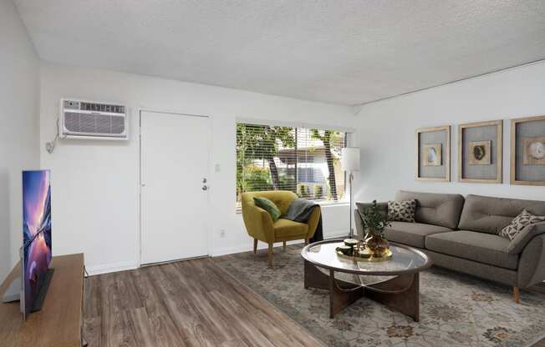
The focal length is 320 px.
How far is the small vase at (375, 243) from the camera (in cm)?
283.8
